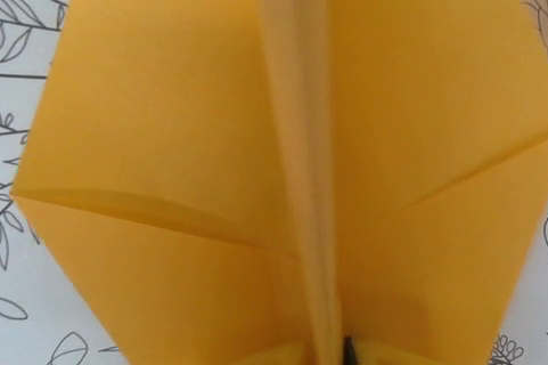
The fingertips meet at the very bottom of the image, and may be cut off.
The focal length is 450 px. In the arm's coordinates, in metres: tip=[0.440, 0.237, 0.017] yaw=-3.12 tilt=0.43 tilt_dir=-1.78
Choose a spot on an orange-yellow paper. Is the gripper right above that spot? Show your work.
Orange-yellow paper: pixel (183, 146)
Spot straight below the gripper: (328, 360)
Error right in the image ~ -0.028 m
Error up in the image ~ 0.046 m
Image right, in the arm's axes = (cos(yaw), sin(yaw)) = (cos(-3.12), sin(-3.12)) = (-1.000, -0.022)
Image up, in the arm's axes = (-sin(yaw), cos(yaw)) = (0.022, -1.000)
Move = error right * image right + error up * image up = -0.028 * (-1.000, -0.022) + 0.046 * (0.022, -1.000) = (0.029, -0.045) m
Target = tip + move = (0.440, 0.237) + (0.029, -0.045) = (0.469, 0.192) m
Length of the move = sqrt(0.029**2 + (-0.045)**2) = 0.054 m
Lined up (within 0.02 m)? 0.054 >= 0.02, so no
